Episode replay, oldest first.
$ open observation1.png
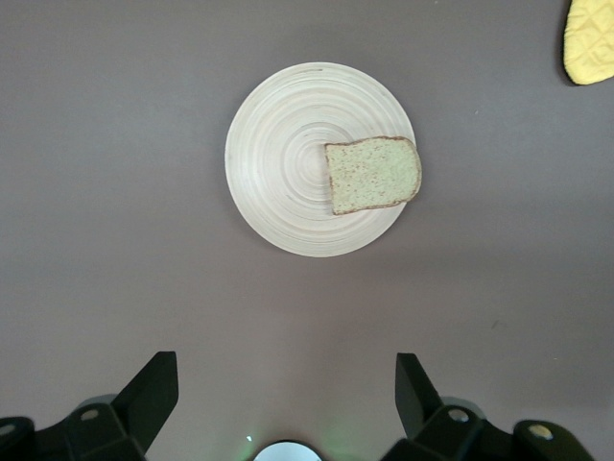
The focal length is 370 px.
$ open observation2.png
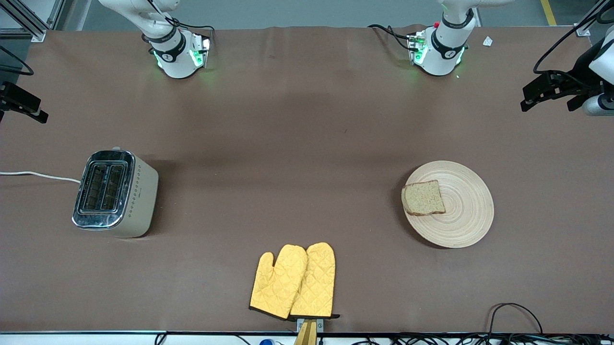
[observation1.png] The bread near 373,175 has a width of 5.6 inches.
